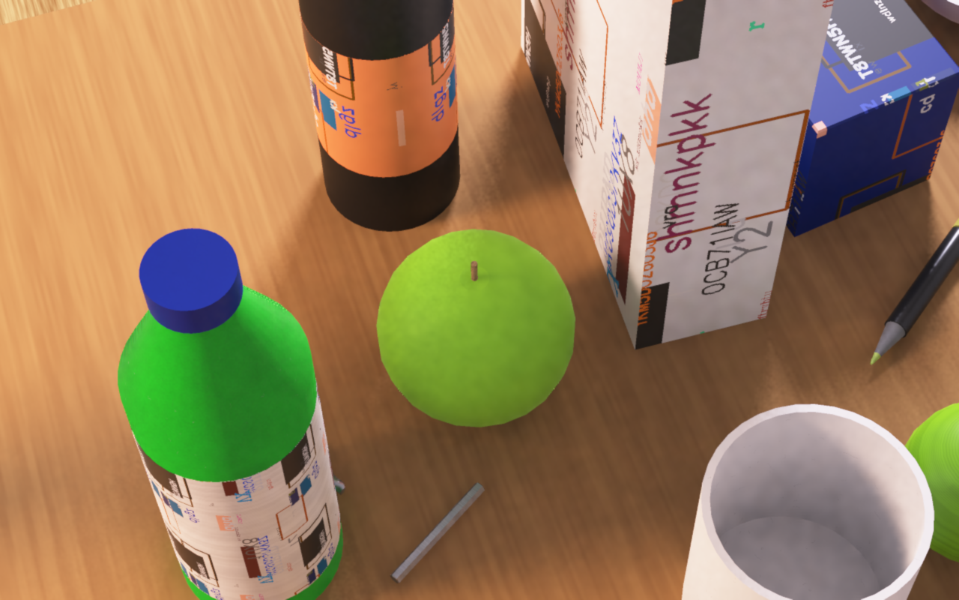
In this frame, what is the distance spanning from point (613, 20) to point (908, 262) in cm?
20.0

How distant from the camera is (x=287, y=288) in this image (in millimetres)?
800

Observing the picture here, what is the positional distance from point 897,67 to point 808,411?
175 mm

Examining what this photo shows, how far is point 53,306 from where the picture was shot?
797 millimetres

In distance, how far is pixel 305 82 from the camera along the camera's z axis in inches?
33.84

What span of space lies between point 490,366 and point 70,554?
0.596 feet

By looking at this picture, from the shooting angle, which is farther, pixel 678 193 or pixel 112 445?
pixel 112 445

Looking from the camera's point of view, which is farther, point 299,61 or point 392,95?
point 299,61

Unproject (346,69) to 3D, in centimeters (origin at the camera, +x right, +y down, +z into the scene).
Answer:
(-5.1, -8.9, 72.5)

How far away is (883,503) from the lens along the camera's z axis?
686 millimetres

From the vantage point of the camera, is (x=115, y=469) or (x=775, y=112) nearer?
(x=775, y=112)

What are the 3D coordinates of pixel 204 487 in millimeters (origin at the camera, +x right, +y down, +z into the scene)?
(-91, 62, 624)

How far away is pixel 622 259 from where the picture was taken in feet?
2.498

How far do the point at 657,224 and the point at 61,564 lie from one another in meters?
0.266

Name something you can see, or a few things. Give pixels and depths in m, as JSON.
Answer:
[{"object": "bottle", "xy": [230, 427], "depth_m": 0.599}]

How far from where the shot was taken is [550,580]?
72.6cm

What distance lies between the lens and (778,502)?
72.4 cm

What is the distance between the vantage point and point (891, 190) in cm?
81.6
